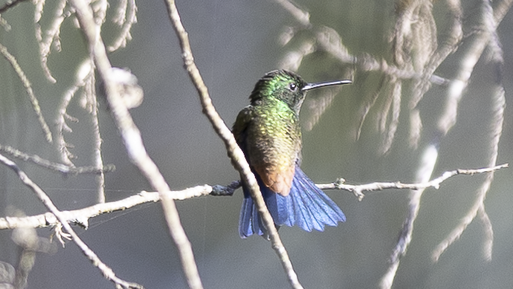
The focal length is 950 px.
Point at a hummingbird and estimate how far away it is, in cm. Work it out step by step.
Position in the image: (280, 157)
Edge pixels: (271, 71), (289, 224)
Size in pixels = √((289 − 271)² + (224 − 71)²) = 154 px
Actual size ≈ 7.5 cm
Distance from the camera = focal length × actual size / size in pixels = 950 × 7.5 / 154 = 46.3 cm
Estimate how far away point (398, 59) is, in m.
0.45
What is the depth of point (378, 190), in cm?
45.1
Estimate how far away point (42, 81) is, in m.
0.51
